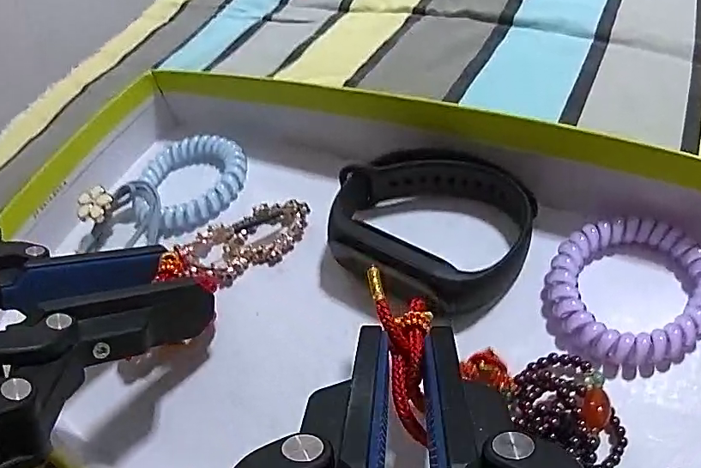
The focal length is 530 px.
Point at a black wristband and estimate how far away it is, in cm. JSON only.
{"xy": [359, 245], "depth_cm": 15.5}
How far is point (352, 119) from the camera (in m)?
0.192
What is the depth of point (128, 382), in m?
0.154
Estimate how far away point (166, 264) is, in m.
0.156
